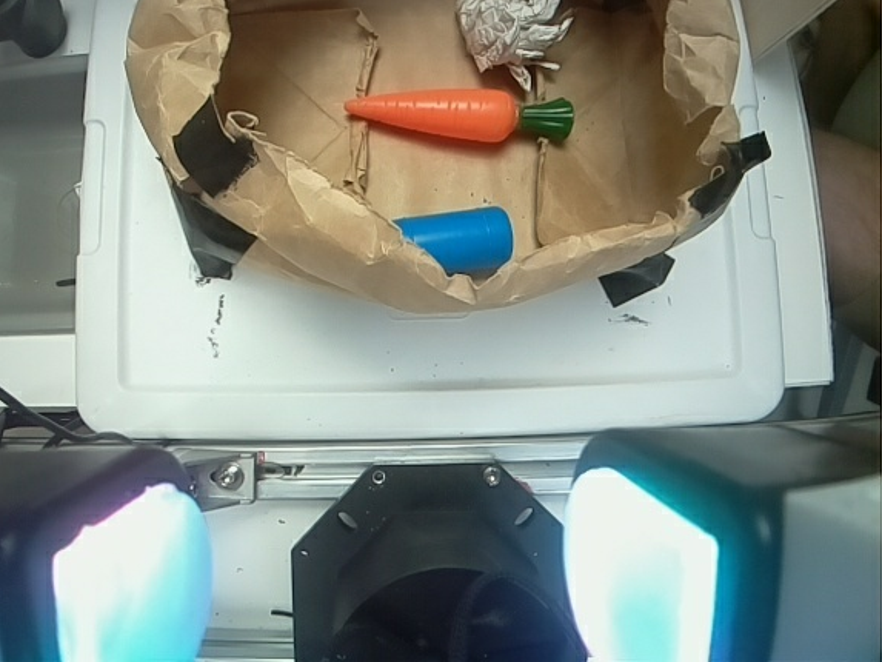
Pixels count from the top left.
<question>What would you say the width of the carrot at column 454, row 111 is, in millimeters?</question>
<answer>28 millimeters</answer>
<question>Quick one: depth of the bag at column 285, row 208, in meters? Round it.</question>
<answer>0.18 meters</answer>
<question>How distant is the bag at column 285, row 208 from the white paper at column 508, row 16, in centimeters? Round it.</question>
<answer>17 centimeters</answer>
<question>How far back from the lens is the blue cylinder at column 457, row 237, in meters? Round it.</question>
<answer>0.27 meters</answer>
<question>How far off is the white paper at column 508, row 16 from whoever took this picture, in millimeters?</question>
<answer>257 millimeters</answer>
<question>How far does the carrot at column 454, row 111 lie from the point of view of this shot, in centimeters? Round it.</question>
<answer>28 centimeters</answer>
